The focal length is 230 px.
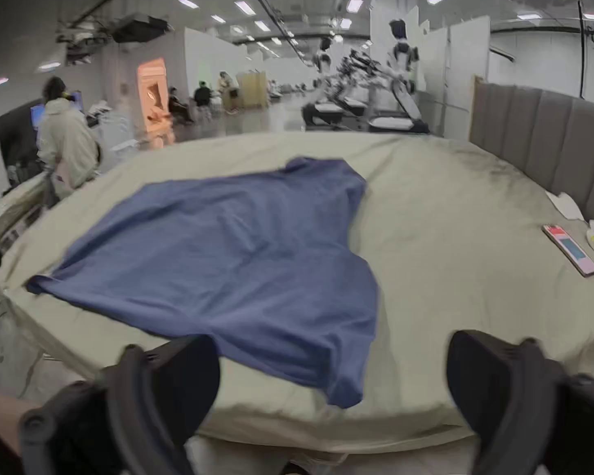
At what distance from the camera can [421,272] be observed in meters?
0.28

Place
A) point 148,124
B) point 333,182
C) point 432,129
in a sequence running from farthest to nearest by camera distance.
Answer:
point 148,124, point 432,129, point 333,182

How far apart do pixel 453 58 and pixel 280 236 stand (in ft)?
11.80

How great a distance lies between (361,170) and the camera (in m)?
0.59

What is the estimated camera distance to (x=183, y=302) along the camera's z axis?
10.03 inches

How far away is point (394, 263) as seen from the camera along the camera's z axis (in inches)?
11.99

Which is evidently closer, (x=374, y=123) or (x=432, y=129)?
(x=374, y=123)

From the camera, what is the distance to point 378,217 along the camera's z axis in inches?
15.83

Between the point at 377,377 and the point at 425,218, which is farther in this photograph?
the point at 425,218

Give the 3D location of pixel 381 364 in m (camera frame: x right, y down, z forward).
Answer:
(0.078, 0.125, 0.193)

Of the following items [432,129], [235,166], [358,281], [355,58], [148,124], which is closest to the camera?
[358,281]

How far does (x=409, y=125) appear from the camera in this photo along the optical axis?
218.5cm

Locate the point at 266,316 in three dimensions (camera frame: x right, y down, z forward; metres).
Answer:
(-0.030, 0.076, 0.217)

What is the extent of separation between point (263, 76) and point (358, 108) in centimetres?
406.1

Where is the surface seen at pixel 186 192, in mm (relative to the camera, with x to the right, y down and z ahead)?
(-283, -111, 549)

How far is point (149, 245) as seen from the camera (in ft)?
1.21

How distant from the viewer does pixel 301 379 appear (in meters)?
0.18

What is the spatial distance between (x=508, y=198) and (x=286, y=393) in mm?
664

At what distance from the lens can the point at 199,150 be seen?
93.5cm

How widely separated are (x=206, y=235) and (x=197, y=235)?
1.9 cm

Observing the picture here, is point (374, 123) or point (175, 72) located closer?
point (374, 123)

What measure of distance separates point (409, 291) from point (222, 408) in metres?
0.25

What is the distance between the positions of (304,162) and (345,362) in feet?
1.66
